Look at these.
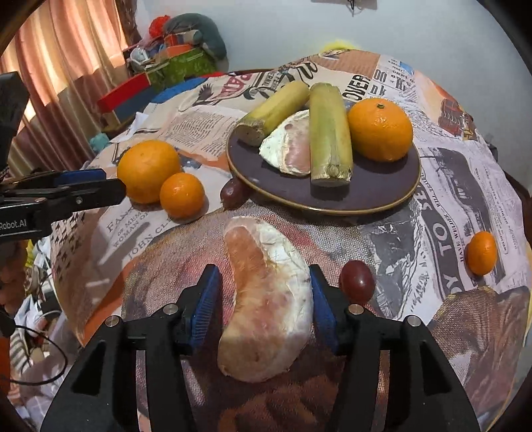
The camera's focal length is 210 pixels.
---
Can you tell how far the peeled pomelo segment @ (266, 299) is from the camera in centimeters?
10 centimetres
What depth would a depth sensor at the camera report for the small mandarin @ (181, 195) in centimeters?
14 centimetres
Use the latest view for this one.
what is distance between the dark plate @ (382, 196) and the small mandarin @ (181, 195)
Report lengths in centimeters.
15 centimetres
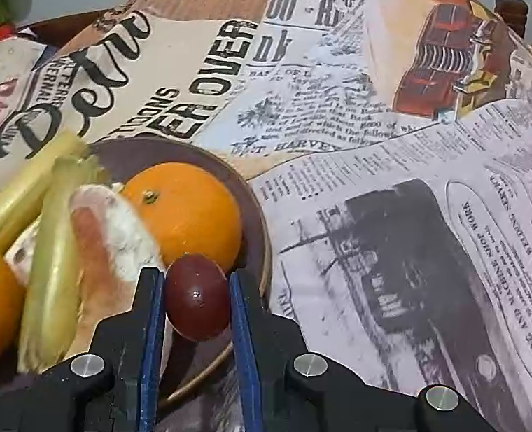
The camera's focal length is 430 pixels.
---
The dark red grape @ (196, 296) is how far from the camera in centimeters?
11 centimetres
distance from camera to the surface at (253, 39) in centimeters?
44 centimetres
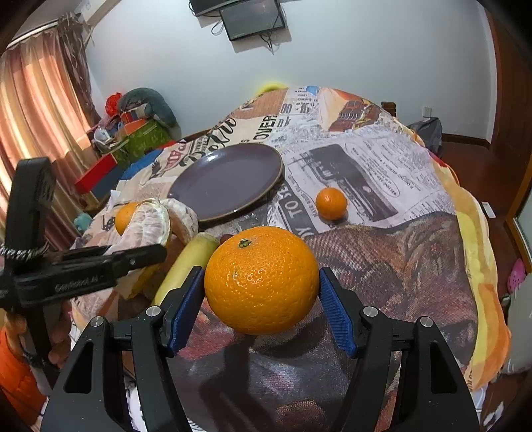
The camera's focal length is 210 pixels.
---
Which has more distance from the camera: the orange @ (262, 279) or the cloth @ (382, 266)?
The cloth
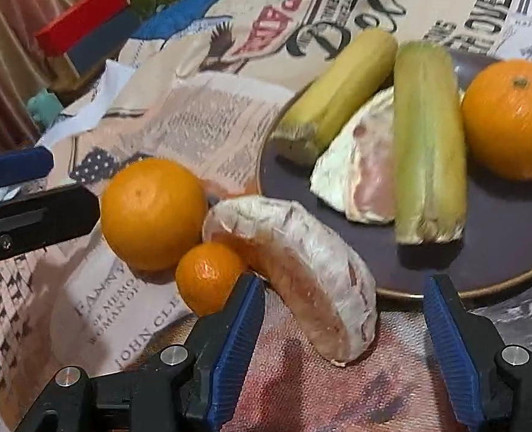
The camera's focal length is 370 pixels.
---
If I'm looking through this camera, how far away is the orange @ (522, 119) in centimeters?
14 centimetres
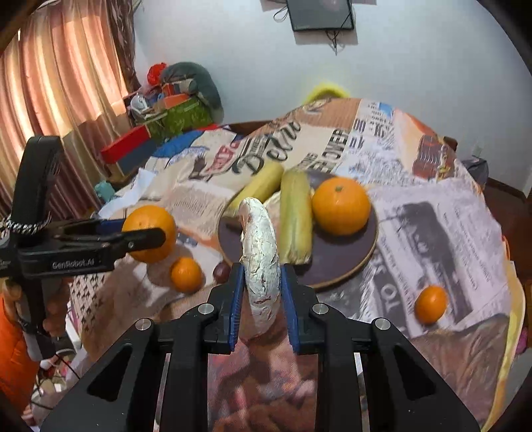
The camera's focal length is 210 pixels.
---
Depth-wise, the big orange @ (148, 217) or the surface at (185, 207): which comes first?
The big orange @ (148, 217)
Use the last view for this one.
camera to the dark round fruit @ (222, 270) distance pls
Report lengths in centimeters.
21 centimetres
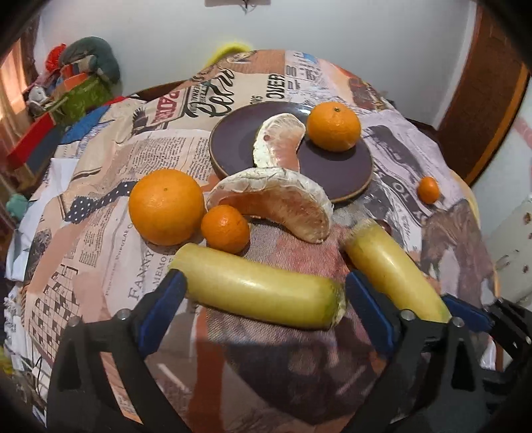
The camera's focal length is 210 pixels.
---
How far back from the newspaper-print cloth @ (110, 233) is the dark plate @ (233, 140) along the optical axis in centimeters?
8 centimetres
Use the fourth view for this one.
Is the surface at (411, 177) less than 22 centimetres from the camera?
Yes
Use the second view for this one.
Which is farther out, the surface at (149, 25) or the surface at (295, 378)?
The surface at (149, 25)
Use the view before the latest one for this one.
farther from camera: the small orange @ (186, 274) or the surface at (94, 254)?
The small orange @ (186, 274)
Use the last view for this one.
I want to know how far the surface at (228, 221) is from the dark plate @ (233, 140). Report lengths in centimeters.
13 centimetres
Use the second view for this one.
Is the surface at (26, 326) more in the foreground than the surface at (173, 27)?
Yes
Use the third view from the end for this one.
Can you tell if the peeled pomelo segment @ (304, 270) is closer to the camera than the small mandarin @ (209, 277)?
Yes
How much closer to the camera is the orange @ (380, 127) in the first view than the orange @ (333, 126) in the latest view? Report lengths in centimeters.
7 centimetres
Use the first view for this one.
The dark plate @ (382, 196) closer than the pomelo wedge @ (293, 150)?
Yes
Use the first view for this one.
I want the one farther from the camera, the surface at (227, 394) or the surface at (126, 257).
The surface at (126, 257)
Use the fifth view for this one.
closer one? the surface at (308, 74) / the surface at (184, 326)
The surface at (184, 326)
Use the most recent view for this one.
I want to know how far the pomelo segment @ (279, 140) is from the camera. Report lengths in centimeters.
21 centimetres
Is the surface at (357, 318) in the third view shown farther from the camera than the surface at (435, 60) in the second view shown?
No
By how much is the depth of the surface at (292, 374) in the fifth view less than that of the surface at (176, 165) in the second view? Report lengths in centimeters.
8 centimetres
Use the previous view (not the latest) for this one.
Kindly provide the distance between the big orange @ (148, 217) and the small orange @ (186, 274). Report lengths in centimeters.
7 centimetres
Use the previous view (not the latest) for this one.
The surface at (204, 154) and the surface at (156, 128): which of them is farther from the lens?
The surface at (156, 128)
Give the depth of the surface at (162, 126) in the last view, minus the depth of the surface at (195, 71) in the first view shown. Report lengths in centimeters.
-94 centimetres
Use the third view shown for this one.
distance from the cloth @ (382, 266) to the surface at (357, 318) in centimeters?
12 centimetres
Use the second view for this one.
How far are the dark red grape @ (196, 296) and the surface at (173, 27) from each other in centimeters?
44 centimetres
